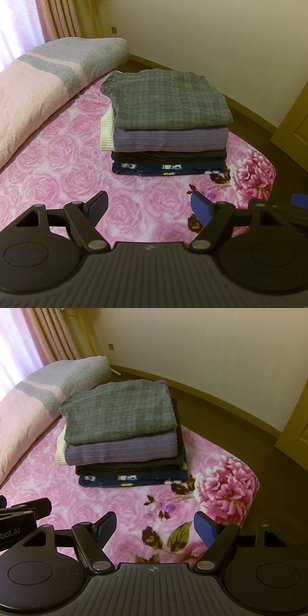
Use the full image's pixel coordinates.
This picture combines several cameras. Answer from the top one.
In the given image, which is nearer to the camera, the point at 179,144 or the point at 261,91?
the point at 179,144

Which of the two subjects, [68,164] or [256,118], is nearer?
[68,164]

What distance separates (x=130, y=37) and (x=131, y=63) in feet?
0.93

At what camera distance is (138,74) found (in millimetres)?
421

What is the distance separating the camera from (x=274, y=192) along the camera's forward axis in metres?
0.95

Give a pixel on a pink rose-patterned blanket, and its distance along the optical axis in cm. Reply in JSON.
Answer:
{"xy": [58, 170], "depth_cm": 47.9}

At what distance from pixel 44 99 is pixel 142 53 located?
1319 mm

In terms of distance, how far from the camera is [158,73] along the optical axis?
1.344ft

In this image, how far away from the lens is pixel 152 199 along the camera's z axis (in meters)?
0.43

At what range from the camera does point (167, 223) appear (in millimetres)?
394

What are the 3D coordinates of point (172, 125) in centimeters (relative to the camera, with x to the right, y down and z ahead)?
(3.6, -5.7, 34.4)

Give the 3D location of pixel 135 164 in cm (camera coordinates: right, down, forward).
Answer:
(-4.6, 2.6, 44.0)

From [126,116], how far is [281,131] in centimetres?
117.2

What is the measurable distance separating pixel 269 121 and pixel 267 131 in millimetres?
90

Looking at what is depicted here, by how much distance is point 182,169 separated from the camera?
0.44 meters

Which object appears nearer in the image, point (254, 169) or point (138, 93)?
point (138, 93)

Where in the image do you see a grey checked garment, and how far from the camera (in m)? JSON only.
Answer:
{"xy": [167, 99], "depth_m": 0.361}

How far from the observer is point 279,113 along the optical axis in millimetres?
1042

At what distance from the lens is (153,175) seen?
18.10 inches
